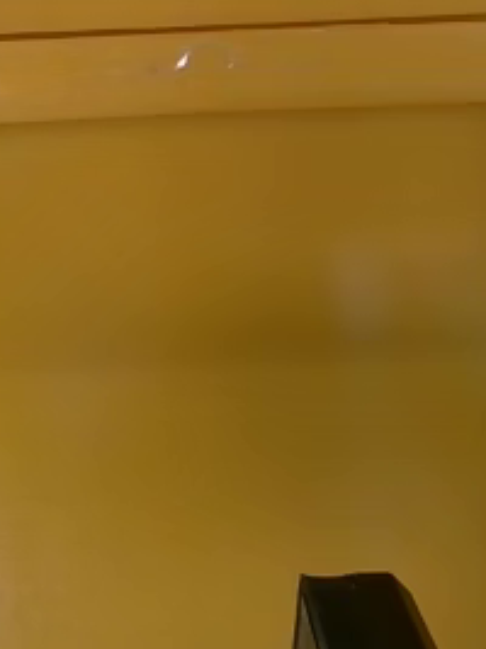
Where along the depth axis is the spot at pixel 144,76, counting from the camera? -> 16.8 cm
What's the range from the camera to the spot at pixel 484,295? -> 27.4 cm
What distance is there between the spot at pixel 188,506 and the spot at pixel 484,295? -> 10.1 cm
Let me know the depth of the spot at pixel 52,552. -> 28.2 cm
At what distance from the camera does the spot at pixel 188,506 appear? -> 28.4 cm
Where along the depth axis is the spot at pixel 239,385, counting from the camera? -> 27.1 cm
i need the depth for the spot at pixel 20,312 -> 24.9 cm
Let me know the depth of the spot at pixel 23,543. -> 27.9 cm
